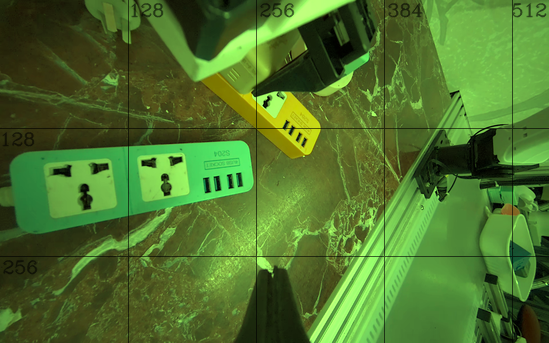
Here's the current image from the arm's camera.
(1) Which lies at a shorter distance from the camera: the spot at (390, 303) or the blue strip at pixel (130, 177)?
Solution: the blue strip at pixel (130, 177)
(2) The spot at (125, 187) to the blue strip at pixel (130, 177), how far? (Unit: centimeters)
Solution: 0.8 cm
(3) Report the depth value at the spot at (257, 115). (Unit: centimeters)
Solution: 21.2 cm
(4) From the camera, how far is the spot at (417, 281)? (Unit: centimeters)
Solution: 40.0 cm
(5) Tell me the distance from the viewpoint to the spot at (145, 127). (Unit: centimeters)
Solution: 17.7 cm
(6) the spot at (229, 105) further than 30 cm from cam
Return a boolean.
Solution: false
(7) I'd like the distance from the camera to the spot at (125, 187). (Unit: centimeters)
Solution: 14.2 cm
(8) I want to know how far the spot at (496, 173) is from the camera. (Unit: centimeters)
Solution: 36.3 cm
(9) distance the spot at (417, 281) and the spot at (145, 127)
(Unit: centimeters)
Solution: 54.0 cm
